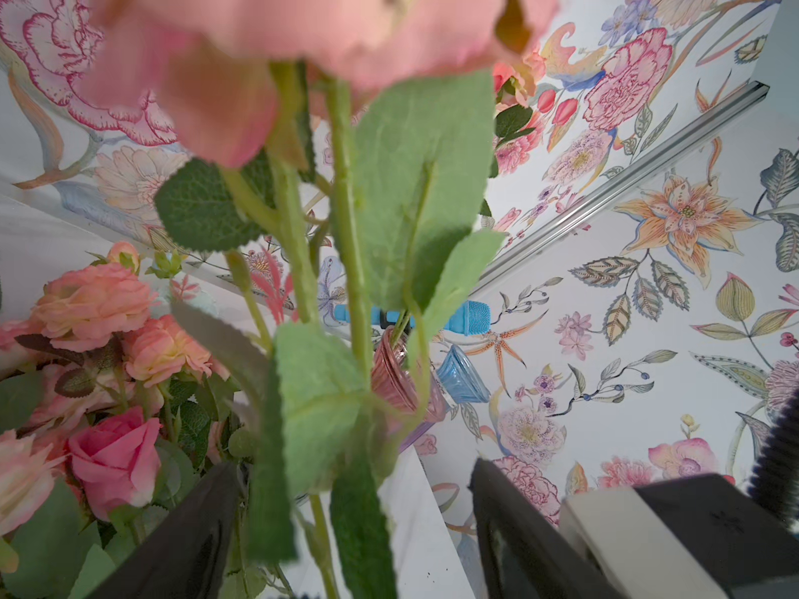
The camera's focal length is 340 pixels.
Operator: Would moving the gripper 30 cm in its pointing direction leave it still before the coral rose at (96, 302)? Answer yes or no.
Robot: No
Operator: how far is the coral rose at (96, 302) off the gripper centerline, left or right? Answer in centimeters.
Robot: Approximately 16.4 cm to the left.
